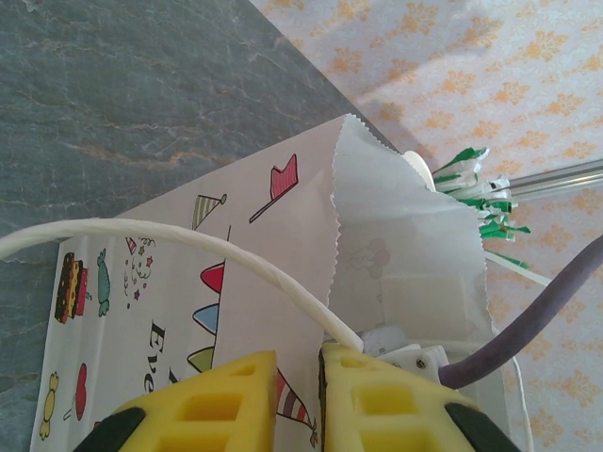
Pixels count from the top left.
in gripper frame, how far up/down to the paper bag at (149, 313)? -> 2.8 cm down
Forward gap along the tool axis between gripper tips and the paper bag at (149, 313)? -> 5.3 cm
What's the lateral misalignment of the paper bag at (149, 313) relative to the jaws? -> 6.4 cm to the left
